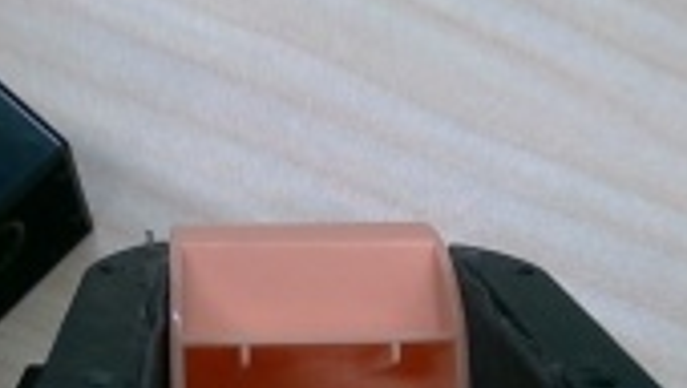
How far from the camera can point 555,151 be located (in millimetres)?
151

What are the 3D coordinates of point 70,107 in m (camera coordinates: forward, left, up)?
(0.139, 0.044, 0.014)

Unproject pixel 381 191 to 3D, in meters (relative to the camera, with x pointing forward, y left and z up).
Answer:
(0.143, -0.006, 0.000)

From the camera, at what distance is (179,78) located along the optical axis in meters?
0.144

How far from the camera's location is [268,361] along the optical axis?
0.091 meters

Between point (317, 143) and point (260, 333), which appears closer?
point (260, 333)

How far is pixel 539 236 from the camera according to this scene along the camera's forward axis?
14.5 centimetres

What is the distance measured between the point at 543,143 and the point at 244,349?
0.260ft

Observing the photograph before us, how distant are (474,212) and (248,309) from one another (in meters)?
0.063

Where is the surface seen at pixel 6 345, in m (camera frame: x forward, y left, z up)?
(0.124, 0.050, -0.022)

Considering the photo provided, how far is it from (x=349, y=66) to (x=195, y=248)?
0.066m

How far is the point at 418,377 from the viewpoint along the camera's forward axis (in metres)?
0.094

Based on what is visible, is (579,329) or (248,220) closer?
(579,329)

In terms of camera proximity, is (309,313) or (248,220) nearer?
(309,313)

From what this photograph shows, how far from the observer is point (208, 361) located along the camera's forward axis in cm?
9.0

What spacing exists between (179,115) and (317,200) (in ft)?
0.086

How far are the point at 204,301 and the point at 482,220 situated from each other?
0.066 m

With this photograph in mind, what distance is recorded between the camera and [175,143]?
140 millimetres

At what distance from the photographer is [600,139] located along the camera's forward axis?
0.503 ft

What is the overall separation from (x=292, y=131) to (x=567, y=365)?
3.08 inches

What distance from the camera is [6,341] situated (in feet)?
0.408
